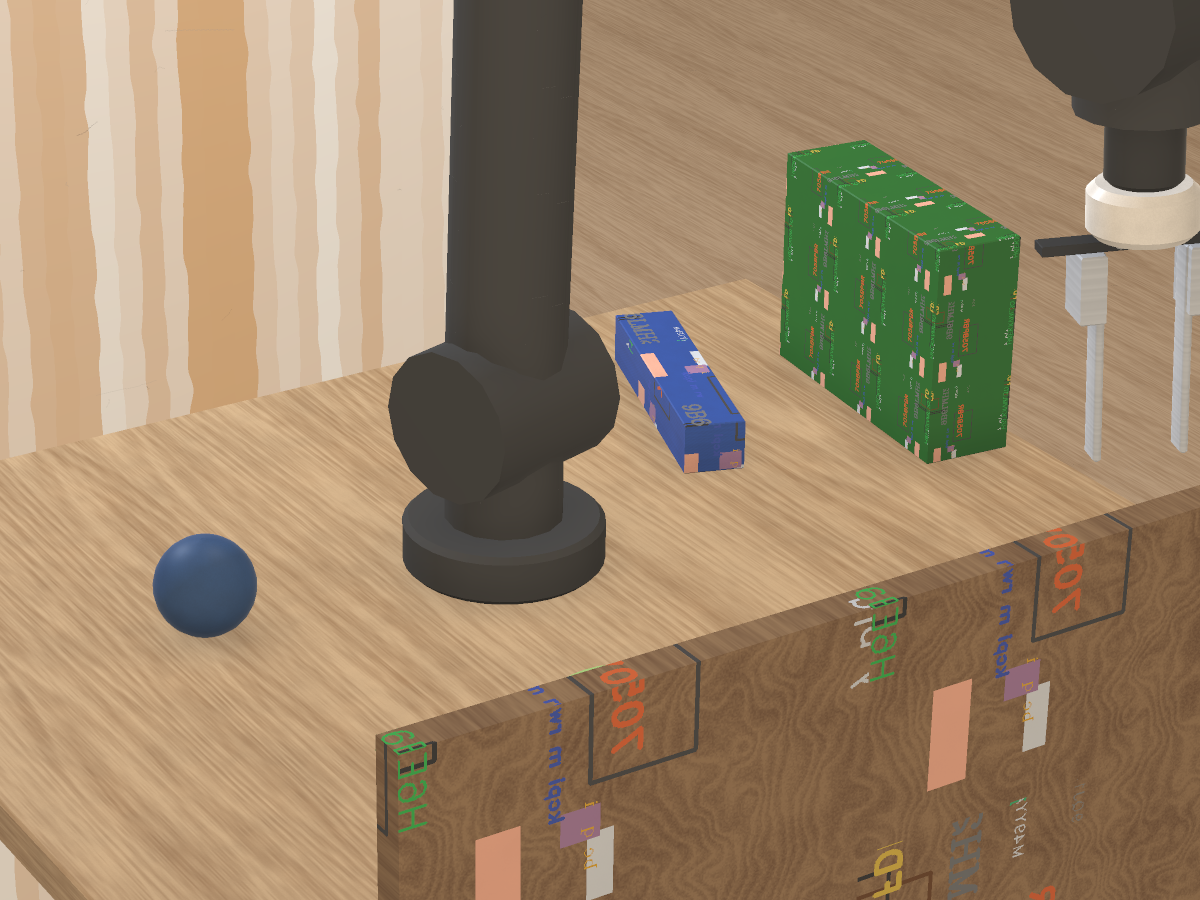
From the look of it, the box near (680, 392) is two hundred fifty centimetres from the camera.
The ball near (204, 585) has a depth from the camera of two hundred twenty centimetres.
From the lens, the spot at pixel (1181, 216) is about one hundred eighty-eight centimetres away.
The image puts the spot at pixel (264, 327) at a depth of two hundred ninety-five centimetres.
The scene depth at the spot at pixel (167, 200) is two hundred eighty-five centimetres.
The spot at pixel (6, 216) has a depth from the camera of two hundred seventy-eight centimetres.
